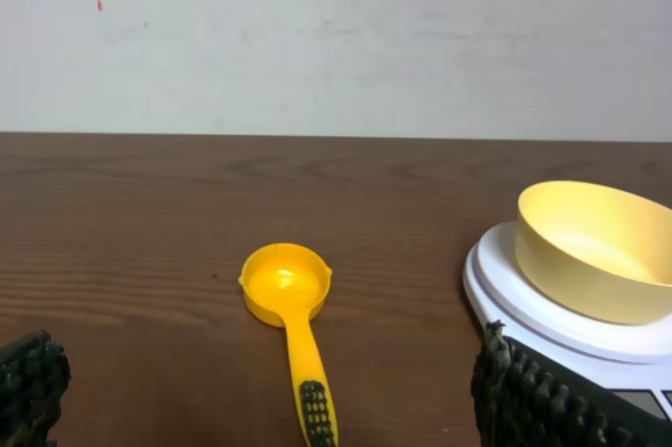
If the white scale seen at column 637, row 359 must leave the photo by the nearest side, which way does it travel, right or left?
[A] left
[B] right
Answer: [B]
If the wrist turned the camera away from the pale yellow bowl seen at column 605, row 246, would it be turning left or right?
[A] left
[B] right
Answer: [A]
